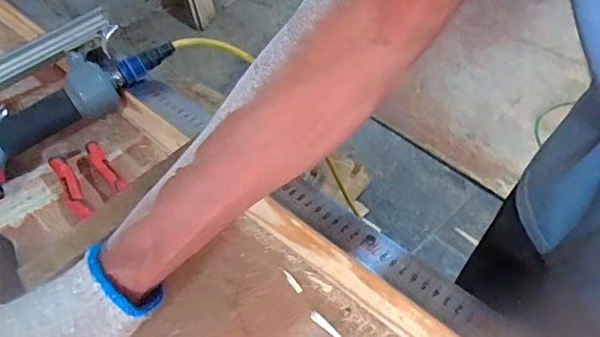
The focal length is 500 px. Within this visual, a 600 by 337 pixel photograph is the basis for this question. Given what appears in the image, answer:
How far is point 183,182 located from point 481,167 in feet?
0.846

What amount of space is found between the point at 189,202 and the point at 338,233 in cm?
14.9

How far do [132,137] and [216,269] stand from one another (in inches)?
8.17

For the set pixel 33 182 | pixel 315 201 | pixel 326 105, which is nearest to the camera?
pixel 326 105

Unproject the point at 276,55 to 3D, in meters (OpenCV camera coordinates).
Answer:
(-0.015, -0.075, 0.332)

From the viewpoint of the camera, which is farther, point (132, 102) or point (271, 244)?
point (132, 102)

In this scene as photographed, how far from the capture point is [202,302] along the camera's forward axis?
435mm

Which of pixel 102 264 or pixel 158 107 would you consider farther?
pixel 158 107

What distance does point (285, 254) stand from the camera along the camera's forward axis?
465 mm

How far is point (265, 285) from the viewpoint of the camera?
449 mm

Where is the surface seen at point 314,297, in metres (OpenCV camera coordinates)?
(0.013, 0.114, 0.440)

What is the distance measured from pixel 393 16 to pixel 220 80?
1.808 meters

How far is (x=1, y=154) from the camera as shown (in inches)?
19.21

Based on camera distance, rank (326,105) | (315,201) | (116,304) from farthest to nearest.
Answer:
1. (315,201)
2. (326,105)
3. (116,304)

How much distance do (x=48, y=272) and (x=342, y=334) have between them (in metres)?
0.249

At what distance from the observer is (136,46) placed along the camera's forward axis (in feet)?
6.825

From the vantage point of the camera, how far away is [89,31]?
0.561 m

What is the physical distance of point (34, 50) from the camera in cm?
55.2

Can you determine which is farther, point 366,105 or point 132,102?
point 132,102

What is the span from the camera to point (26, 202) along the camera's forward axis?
50.5cm

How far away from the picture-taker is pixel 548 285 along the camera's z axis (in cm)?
37.5

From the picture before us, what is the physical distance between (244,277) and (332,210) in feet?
0.334

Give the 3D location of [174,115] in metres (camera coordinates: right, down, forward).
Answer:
(-0.130, -0.055, 0.516)
